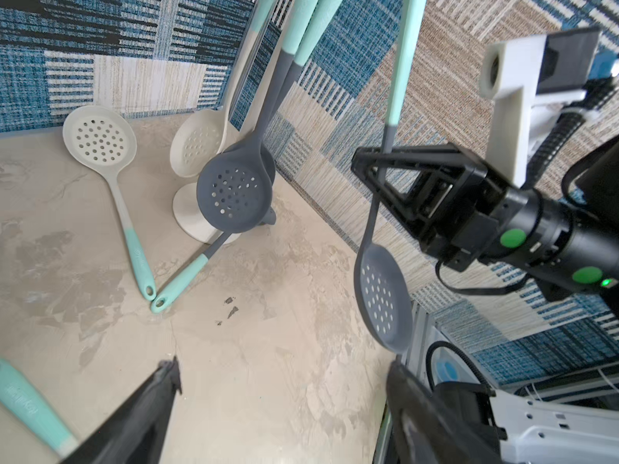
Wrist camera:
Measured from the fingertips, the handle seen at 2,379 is 30.9 centimetres away.
